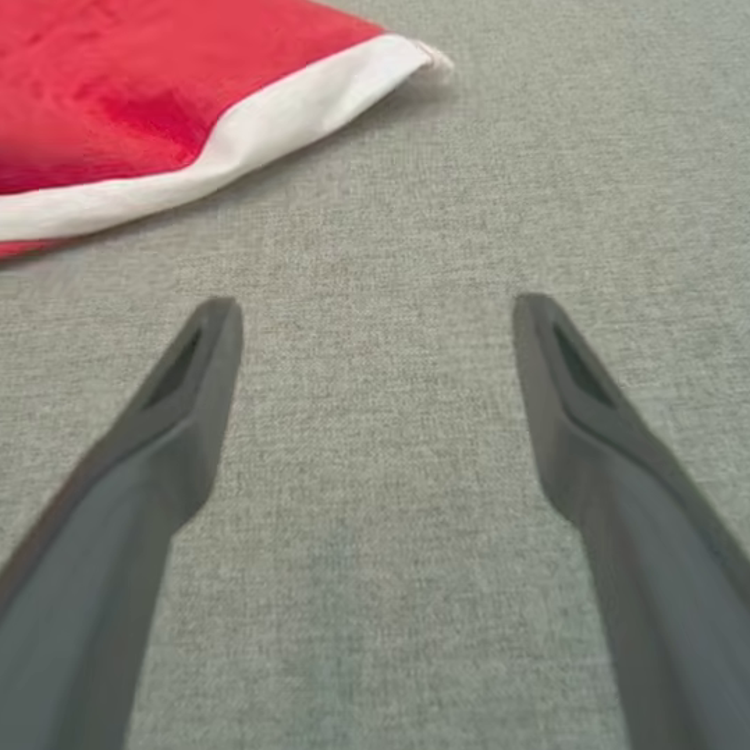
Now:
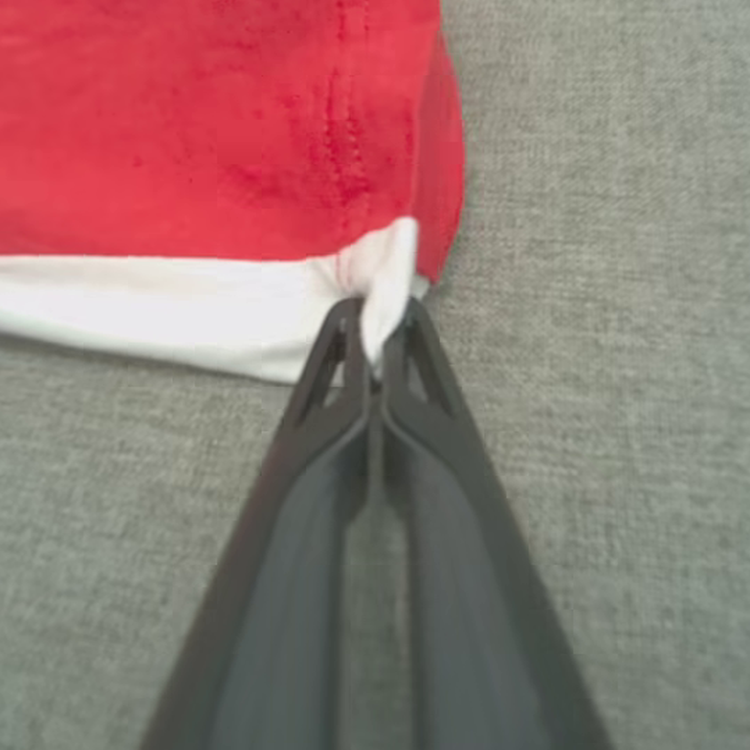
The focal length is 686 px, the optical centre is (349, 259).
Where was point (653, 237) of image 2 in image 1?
[281, 306]
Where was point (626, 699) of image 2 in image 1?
[241, 564]
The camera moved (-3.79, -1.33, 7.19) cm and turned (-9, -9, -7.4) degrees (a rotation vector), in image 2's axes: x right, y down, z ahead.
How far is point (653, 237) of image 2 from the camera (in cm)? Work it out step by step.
Same point in image 1: (281, 306)
Lens distortion: small
With the camera's turn undone = (281, 306) rotated by (9, 9, 7.4) degrees = (390, 196)
Parallax in x = 390 − 653 = -263 px
Pixels from centre = 390 − 349 = 41 px
Depth = (focal length × move right − pixels from centre × move ahead) ÷ parallax = (686 × (-3.79) − 41 × 7.19) ÷ (-263) = (-2599.94 − 294.79) ÷ (-263) = -2894.73 ÷ (-263) = 11.0 cm
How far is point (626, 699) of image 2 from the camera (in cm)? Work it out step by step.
Same point in image 1: (241, 564)
Lens distortion: too large to triangulate
Depth ≈ 7.8 cm
